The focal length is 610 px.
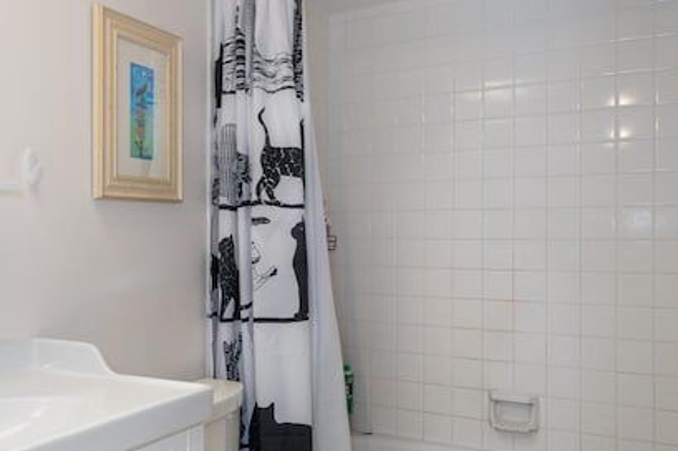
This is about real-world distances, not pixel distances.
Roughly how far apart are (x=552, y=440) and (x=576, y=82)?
4.41ft

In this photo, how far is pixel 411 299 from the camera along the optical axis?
2613 mm

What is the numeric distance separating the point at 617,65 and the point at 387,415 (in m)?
1.63

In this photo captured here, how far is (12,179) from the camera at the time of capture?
4.32 ft

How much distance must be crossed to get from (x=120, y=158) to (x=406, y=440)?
1687 millimetres

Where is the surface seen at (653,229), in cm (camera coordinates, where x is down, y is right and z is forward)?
(2, 110, 229)

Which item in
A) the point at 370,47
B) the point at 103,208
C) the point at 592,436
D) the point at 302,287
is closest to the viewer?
the point at 103,208

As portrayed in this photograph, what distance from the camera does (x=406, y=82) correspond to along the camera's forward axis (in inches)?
105

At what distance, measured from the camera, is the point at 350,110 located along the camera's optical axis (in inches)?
109

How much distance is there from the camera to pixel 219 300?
6.26 feet

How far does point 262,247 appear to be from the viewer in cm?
187

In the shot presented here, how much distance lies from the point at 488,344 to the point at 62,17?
74.7 inches

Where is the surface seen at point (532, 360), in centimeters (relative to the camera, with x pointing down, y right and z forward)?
(52, 74, 242)

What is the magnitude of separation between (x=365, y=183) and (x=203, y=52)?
1.01m

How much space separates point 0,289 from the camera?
1275mm

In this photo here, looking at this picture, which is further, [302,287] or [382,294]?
[382,294]

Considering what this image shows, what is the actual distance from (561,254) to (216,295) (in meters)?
1.31

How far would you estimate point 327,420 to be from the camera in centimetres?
201

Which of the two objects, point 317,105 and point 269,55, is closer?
point 269,55

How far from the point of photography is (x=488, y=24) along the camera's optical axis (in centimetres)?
253

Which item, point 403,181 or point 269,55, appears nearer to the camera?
point 269,55

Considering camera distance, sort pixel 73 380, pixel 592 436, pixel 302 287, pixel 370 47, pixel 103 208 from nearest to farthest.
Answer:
1. pixel 73 380
2. pixel 103 208
3. pixel 302 287
4. pixel 592 436
5. pixel 370 47

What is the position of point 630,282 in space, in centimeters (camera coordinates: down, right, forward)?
(21, 104, 231)
